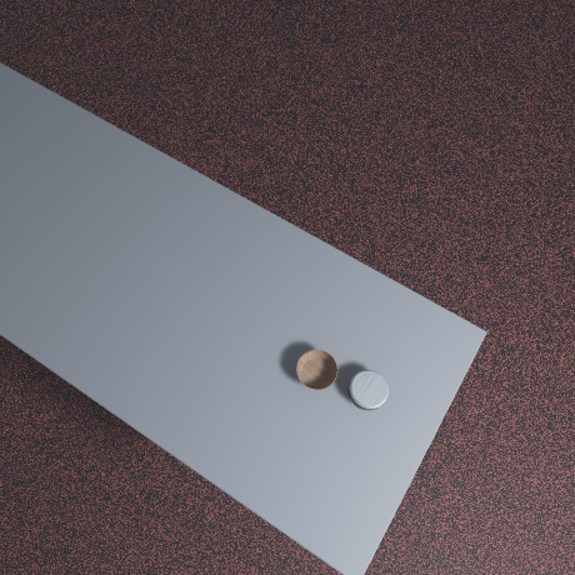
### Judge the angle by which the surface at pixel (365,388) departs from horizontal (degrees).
0 deg

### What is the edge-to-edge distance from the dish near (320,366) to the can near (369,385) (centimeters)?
3 cm

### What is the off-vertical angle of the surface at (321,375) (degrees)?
89 deg

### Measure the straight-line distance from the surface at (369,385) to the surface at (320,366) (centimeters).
12 cm

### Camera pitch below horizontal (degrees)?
66 deg

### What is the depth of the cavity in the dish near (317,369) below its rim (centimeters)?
3 cm

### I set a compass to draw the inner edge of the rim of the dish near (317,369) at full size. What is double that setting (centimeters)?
9 cm

